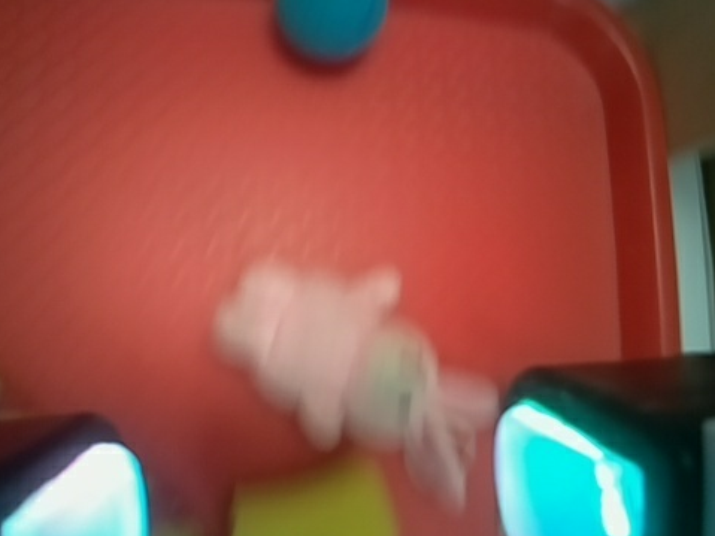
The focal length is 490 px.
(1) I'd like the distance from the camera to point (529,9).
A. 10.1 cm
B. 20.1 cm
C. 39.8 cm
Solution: B.
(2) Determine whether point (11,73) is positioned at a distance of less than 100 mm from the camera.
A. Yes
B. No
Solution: B.
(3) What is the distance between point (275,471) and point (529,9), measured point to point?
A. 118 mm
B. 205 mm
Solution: B.
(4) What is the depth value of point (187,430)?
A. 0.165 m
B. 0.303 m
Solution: A.
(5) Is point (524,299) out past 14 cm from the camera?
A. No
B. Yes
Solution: B.
